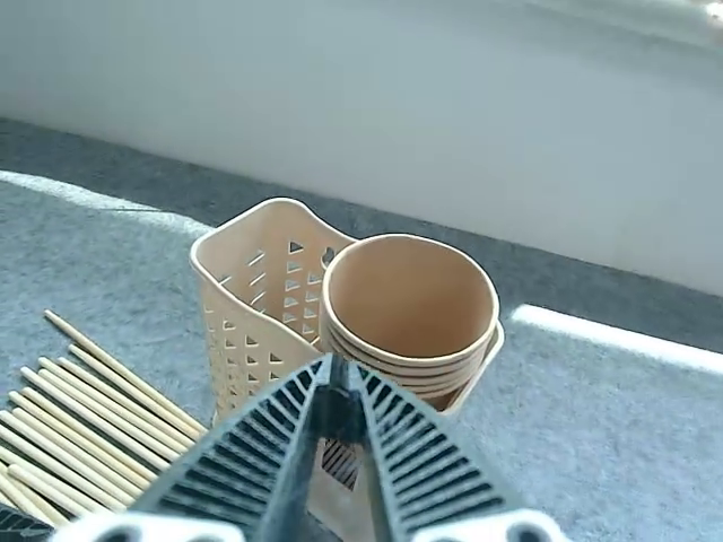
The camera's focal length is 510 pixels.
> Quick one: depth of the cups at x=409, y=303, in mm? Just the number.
254
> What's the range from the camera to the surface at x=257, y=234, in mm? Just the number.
280
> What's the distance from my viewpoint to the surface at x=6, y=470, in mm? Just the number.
298
